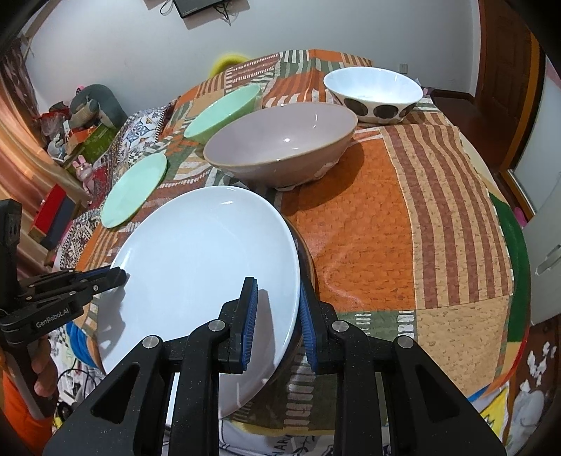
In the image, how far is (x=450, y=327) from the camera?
0.109 m

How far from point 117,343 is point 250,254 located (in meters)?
0.150

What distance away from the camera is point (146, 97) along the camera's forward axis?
1.173m

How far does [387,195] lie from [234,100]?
0.314 m

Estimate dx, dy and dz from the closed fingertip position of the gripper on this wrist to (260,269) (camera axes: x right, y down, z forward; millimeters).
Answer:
(-10, -13, 9)

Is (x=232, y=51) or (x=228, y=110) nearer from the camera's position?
(x=228, y=110)

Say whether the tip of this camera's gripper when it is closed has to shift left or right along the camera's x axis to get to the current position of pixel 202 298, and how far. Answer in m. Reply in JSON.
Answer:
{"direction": "left", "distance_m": 0.056}

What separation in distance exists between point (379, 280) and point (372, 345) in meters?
0.080

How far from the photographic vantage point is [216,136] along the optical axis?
22.8 cm

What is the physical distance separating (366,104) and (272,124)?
0.390 ft

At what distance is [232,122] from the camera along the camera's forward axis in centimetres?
24.4

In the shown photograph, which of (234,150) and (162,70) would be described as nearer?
(234,150)

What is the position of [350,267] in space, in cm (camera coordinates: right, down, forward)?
(5.5, 2.5, 14.9)

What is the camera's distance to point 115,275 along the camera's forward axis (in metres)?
0.167

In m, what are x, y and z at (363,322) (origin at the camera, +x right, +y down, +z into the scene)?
(0.059, 0.059, 0.127)

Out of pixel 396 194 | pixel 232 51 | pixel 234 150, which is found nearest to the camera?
pixel 396 194

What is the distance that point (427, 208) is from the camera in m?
0.152

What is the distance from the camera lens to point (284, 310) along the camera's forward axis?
0.369 ft

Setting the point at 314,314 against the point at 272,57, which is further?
the point at 272,57

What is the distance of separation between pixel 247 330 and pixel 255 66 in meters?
0.795

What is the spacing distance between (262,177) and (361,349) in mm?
146

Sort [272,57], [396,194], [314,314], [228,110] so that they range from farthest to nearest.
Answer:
[272,57]
[228,110]
[396,194]
[314,314]

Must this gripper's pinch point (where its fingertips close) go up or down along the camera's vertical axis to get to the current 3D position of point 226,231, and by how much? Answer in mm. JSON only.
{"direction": "up", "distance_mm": 38}

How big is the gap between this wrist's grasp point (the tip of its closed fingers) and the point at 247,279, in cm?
2.4

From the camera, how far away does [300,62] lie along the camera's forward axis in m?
0.511

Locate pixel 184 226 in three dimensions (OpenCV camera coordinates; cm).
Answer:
(-8.3, -0.6, 18.7)

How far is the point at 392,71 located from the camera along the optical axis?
0.237 meters
